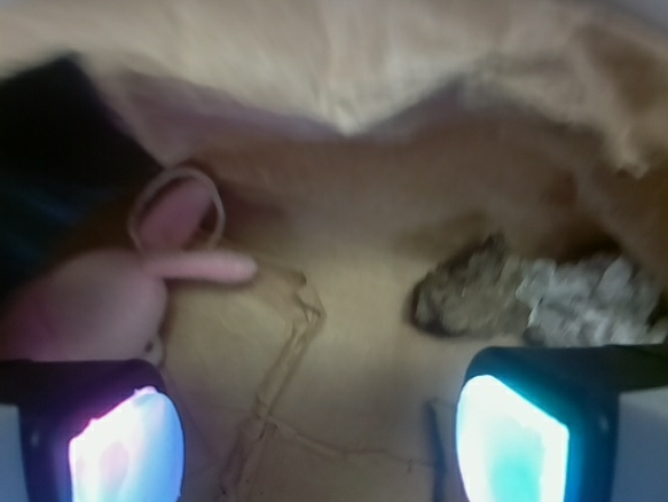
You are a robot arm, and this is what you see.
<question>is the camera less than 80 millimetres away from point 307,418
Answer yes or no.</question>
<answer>No.</answer>
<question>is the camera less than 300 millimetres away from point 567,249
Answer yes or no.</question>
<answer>Yes.</answer>
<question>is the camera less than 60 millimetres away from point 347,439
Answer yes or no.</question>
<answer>No.</answer>
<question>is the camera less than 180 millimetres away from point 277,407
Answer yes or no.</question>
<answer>Yes.</answer>
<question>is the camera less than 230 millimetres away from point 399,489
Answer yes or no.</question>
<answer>Yes.</answer>
